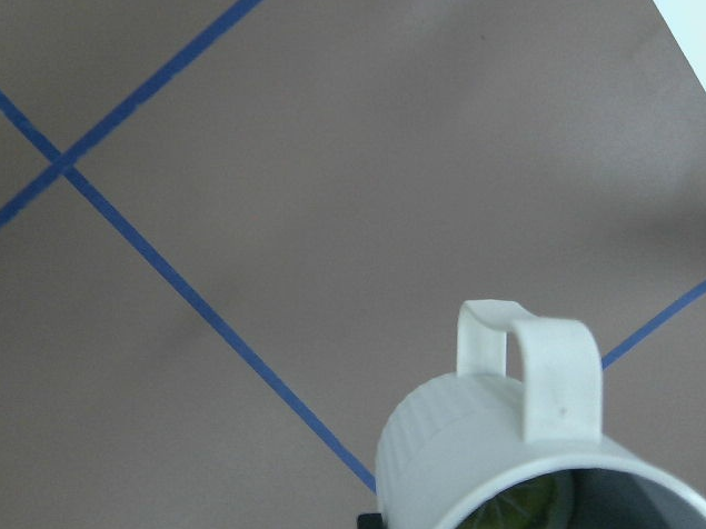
The distance from the camera to the spot at <546, 352> is 141 millimeters.
The camera's distance to the spot at <552, 513> comes out to 182 millimeters.
The depth of the spot at <556, 291> is 414 millimeters.
The distance of the spot at <552, 513> from the spot at <386, 388> is about 242 millimeters.
From the lens, the spot at <326, 292> is about 392 millimeters away.
Seen from the camera, the spot at <445, 216> lies at a depth of 387 millimeters.
